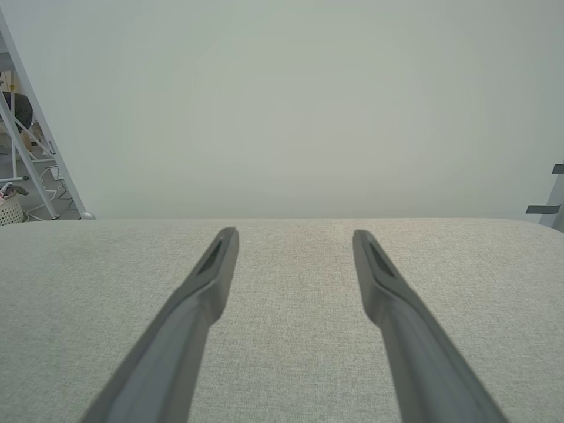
Question: How far does the camera sit from point (69, 343), in inches? A rough figure will do.
Answer: That's 11 inches.

Question: Point (171, 165) — depth, in inches? A rough figure will do.
Answer: Looks like 28 inches.

Question: What's the spatial distance between point (53, 281) and point (410, 229), in inches? A rough figure will do.
Answer: Looks like 19 inches.

Question: Work out how far point (206, 284) is from the camera's viewpoint. I need it in inches. A rough figure will do.
Answer: Somewhere near 3 inches.

Question: Could you estimate how far point (410, 229) is from the camera, in inches? A rough figure will do.
Answer: 17 inches or so.

